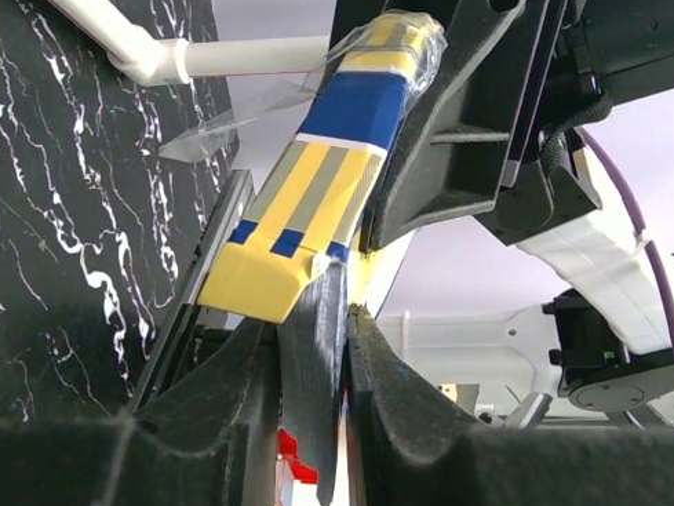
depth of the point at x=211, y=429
approx. 7.2 cm
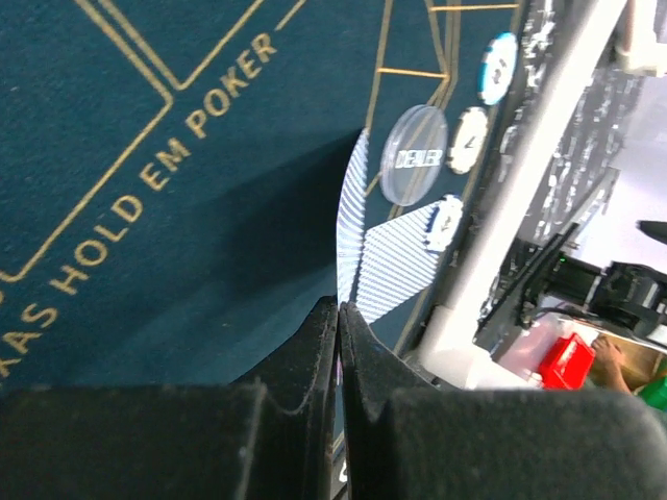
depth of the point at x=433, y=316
approx. 34.0 cm
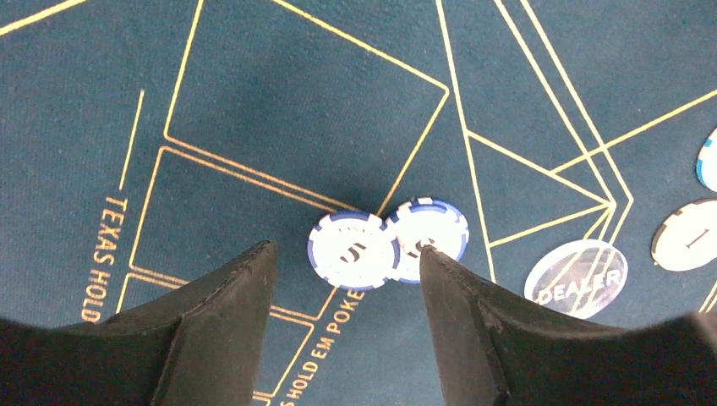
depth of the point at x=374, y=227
approx. 15.3 cm
